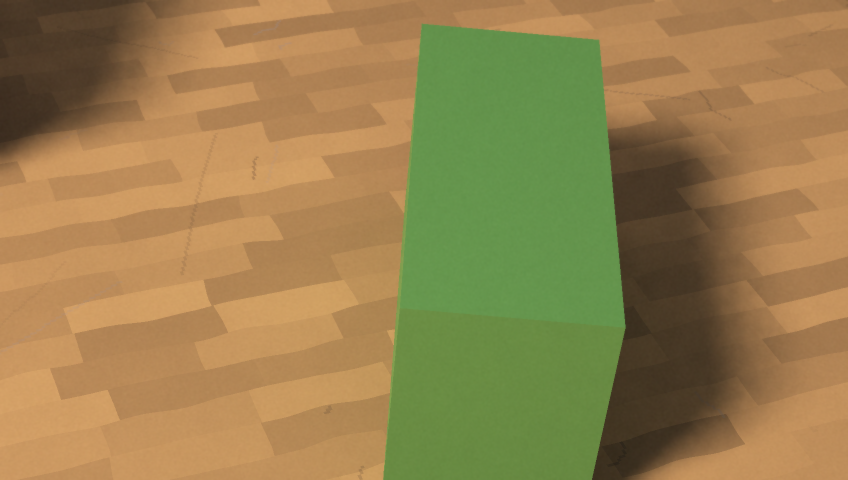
The nearer to the camera, of the block at <505, 263> and point <694, 261>, is the block at <505, 263>.
The nearer to the camera, of point <392, 275> and point <774, 19>, is point <392, 275>.
From where the picture was taken, point <528, 338> is about 29.2 cm away.
Point <442, 206> lies at roughly 31.3 cm from the camera.
A straight line from the block at <505, 263> to point <774, 19> would be 22.1 cm long.
In this image, the depth of point <485, 425> is roughly 30.7 cm.
Point <445, 349> lies at roughly 29.4 cm from the camera.
